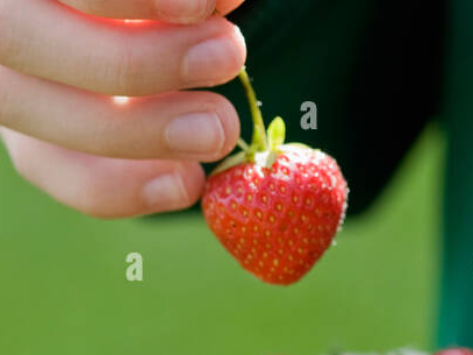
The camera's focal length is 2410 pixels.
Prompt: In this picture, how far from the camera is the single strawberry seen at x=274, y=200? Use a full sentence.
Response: Measured from the camera, the single strawberry seen at x=274, y=200 is 51.2 cm away.

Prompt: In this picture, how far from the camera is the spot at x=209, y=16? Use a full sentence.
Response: Measured from the camera, the spot at x=209, y=16 is 47.7 cm away.

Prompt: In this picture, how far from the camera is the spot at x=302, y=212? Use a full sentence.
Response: Measured from the camera, the spot at x=302, y=212 is 51.4 cm away.

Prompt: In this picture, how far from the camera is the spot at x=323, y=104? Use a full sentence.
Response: Measured from the camera, the spot at x=323, y=104 is 61.0 cm away.

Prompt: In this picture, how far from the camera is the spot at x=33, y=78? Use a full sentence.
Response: Measured from the camera, the spot at x=33, y=78 is 49.8 cm away.

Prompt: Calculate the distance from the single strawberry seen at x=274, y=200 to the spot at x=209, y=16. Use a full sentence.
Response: The real-world distance between the single strawberry seen at x=274, y=200 and the spot at x=209, y=16 is approximately 4.9 cm.

